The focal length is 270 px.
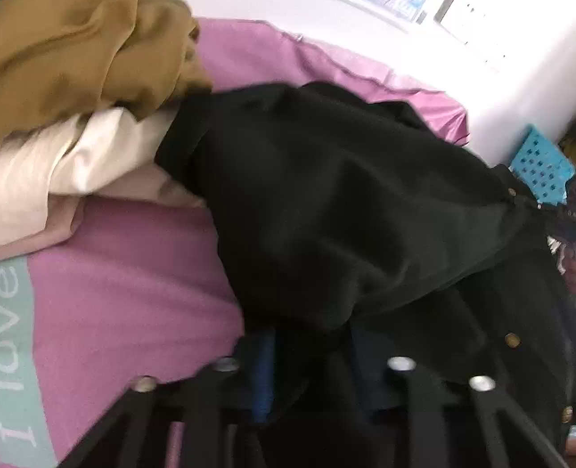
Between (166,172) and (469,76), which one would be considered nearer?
(166,172)

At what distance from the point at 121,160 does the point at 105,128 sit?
1.8 cm

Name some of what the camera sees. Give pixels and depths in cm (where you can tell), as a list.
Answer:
- pink bedspread (99,295): 11.1 cm
- mustard garment (63,49)
- black coat (343,214)

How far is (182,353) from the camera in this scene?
0.369ft

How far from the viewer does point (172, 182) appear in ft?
0.45

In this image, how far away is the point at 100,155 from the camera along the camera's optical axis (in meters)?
0.10

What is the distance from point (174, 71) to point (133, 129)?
0.108 ft

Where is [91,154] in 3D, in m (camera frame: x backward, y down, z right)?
(-0.095, -0.036, -0.089)

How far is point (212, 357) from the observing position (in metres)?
0.12

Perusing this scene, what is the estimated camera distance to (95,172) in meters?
0.10

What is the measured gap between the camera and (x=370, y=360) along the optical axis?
0.08 meters

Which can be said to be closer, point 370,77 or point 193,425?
point 193,425

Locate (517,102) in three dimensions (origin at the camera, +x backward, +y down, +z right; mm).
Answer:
(-484, -375, 620)

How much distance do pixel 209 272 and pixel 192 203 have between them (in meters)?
0.04

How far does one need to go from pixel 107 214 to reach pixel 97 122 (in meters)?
0.06

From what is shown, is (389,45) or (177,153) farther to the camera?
(389,45)

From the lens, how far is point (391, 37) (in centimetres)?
32.0

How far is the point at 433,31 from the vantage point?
31.3cm
